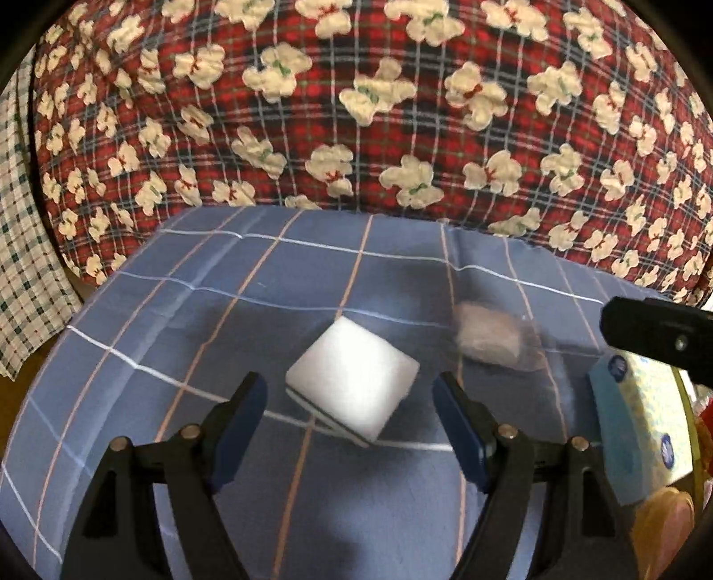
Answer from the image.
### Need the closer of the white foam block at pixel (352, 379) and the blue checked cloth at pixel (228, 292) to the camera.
the white foam block

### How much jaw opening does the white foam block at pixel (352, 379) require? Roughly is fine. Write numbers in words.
fifty-six millimetres

